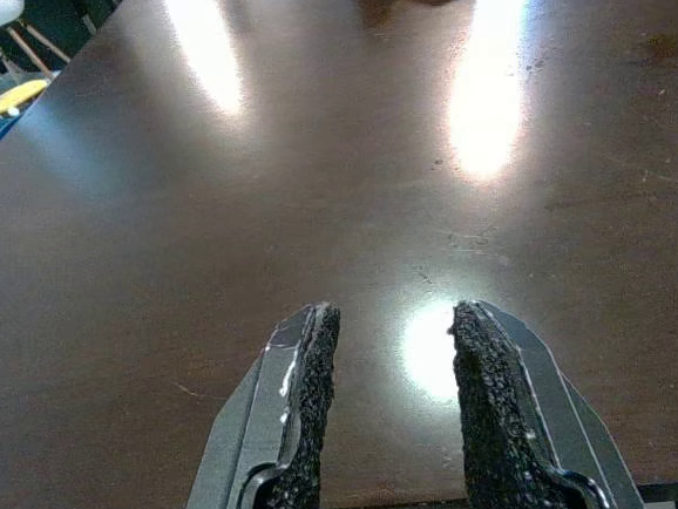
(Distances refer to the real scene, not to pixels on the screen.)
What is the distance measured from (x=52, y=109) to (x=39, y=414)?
0.32 metres

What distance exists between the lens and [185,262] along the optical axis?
23.0cm

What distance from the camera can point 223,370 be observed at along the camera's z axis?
18.1 centimetres

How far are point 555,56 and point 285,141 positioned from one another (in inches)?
6.49

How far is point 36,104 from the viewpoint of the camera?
42.7 cm

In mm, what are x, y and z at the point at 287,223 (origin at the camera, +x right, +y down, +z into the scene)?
(-24, -15, 232)

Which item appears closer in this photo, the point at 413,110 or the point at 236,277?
the point at 236,277

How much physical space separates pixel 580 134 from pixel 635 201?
0.166 ft

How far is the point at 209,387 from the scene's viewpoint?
0.18 m

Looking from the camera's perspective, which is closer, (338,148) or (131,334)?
(131,334)

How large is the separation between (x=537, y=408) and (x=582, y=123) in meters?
0.20

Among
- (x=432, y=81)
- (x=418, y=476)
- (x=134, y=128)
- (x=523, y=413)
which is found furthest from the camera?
(x=134, y=128)

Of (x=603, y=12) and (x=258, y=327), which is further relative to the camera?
(x=603, y=12)

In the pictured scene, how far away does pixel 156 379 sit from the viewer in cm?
18.6

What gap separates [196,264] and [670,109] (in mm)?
232

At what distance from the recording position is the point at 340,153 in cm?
26.3

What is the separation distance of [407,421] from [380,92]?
0.704 ft

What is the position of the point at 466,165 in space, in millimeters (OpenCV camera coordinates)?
(61, -42, 229)

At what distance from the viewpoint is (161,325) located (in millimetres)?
205

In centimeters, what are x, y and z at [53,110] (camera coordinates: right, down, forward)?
(-24.3, -12.2, 41.0)

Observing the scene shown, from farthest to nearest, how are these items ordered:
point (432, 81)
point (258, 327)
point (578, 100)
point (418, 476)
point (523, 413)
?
point (432, 81) > point (578, 100) > point (258, 327) > point (418, 476) > point (523, 413)

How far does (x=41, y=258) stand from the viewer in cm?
26.2

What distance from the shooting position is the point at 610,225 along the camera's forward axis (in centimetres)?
18.4
